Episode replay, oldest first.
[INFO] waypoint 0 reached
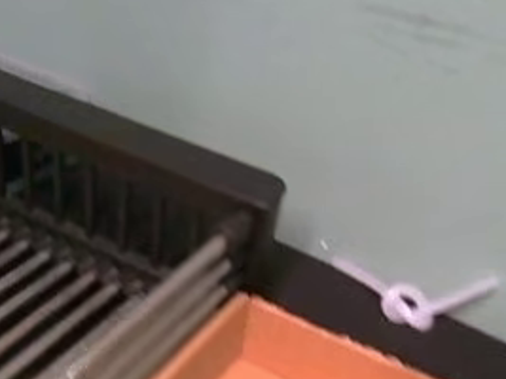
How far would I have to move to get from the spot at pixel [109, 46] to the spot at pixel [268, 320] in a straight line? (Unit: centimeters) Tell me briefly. Just about 24.0 centimetres.
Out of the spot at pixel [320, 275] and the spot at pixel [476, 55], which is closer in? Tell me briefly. That's the spot at pixel [476, 55].
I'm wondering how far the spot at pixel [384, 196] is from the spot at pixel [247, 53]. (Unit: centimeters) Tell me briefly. Roughly 11.6 centimetres in a straight line.
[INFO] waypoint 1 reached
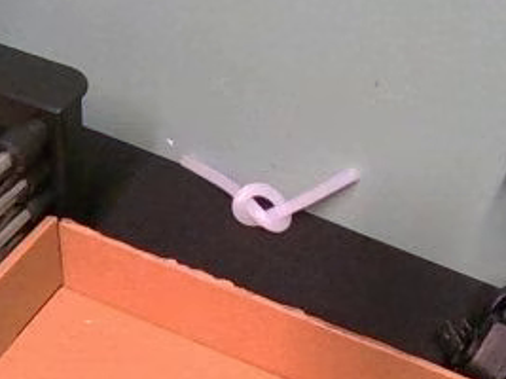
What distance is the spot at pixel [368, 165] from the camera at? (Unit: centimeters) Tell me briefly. It's about 37.1 centimetres away.
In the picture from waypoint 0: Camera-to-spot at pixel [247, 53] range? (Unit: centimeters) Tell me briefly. 45.4 centimetres.
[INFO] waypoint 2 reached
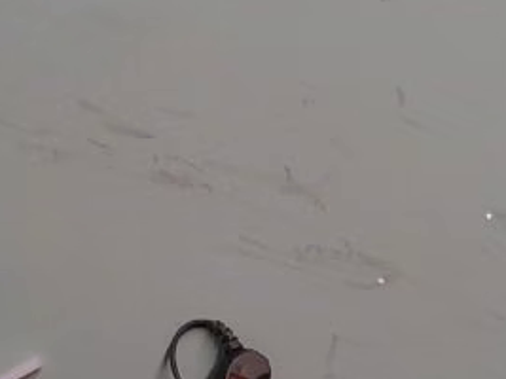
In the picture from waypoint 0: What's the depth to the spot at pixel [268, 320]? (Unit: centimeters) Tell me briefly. The depth is 36.6 centimetres.
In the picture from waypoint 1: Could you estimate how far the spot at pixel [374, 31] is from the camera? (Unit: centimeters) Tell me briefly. Approximately 33.4 centimetres.
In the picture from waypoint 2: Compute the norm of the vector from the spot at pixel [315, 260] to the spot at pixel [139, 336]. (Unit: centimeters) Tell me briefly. About 10.6 centimetres apart.
